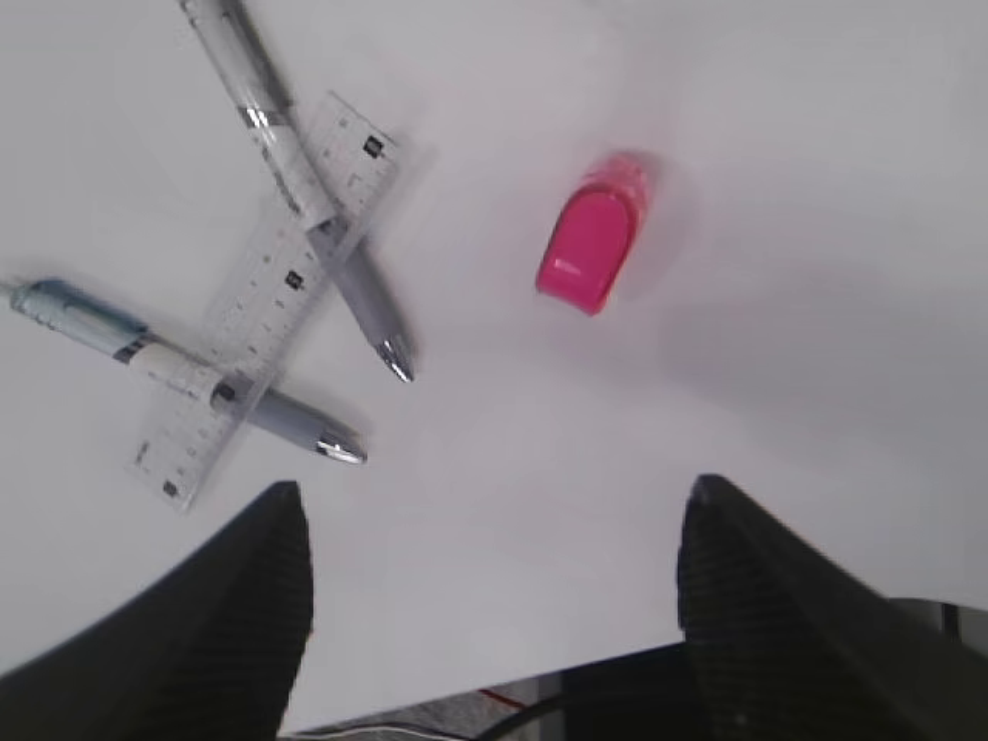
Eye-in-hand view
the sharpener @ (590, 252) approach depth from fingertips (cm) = 7.4
